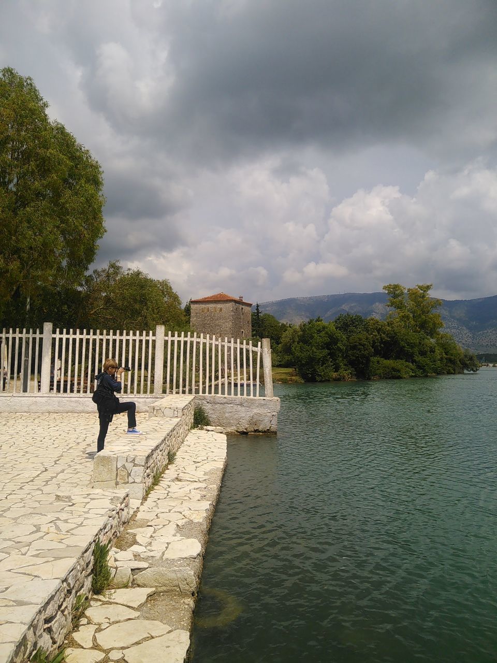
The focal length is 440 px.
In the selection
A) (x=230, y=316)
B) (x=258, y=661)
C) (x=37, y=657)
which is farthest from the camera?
(x=230, y=316)

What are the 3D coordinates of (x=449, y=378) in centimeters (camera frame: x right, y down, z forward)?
(2294, 542, 5038)

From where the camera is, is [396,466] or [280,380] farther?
[280,380]

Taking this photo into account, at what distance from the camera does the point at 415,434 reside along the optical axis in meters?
13.8

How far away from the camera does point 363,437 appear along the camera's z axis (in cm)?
1324

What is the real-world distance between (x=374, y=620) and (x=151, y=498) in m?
3.29

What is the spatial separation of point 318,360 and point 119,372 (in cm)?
3767

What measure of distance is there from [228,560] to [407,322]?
6481 cm

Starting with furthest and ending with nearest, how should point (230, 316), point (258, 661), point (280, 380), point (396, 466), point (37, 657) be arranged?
point (230, 316)
point (280, 380)
point (396, 466)
point (258, 661)
point (37, 657)

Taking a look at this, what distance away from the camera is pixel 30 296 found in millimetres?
15852

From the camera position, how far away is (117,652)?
315 centimetres

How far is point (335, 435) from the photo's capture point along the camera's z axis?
13438mm

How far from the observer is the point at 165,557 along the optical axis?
4.51m

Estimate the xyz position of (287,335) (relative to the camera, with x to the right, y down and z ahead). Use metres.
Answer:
(5.23, 0.60, 59.75)

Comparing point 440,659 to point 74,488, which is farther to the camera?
point 74,488

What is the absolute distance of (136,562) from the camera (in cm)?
432

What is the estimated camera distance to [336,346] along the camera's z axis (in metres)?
46.5

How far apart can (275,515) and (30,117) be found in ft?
46.5

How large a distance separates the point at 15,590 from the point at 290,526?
13.3 feet

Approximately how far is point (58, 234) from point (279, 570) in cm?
1266

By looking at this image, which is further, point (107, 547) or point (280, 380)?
point (280, 380)

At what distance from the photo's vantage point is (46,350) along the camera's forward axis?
12750mm

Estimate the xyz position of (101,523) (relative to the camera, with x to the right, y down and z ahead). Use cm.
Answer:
(-144, 188, 432)
